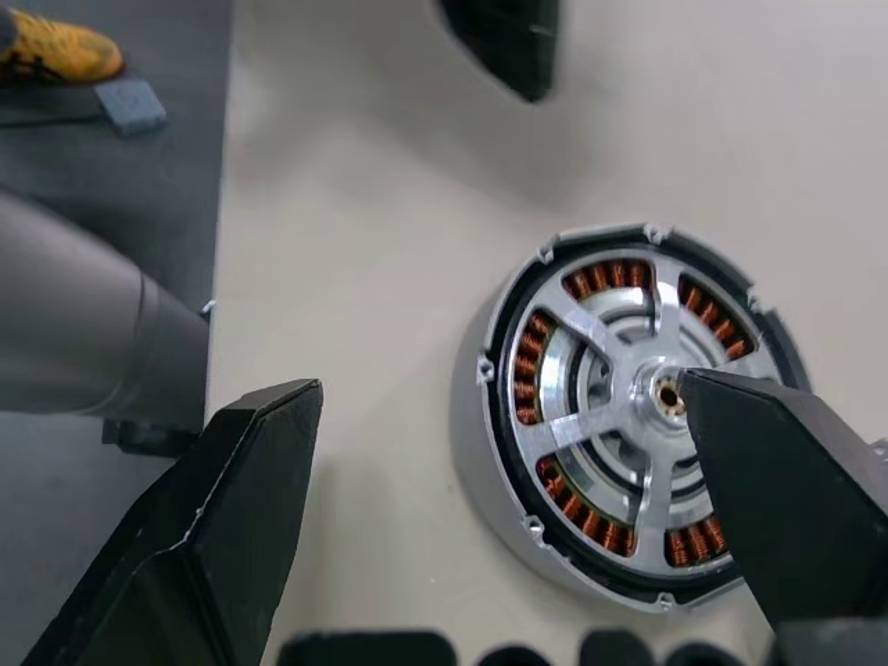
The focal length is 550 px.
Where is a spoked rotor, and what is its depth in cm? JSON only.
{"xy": [641, 401], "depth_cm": 12.8}
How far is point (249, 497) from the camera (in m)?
0.069
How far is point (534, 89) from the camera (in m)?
0.136
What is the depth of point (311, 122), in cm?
16.7
